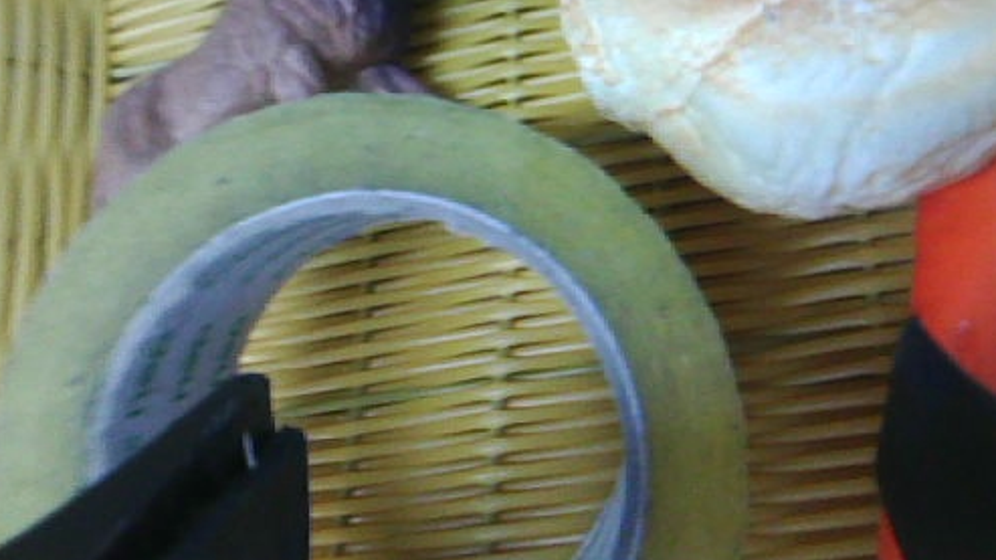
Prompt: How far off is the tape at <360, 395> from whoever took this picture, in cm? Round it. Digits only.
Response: 22

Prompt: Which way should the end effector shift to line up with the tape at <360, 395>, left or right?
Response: left

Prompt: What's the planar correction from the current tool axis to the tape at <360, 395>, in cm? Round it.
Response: left 5; down 5

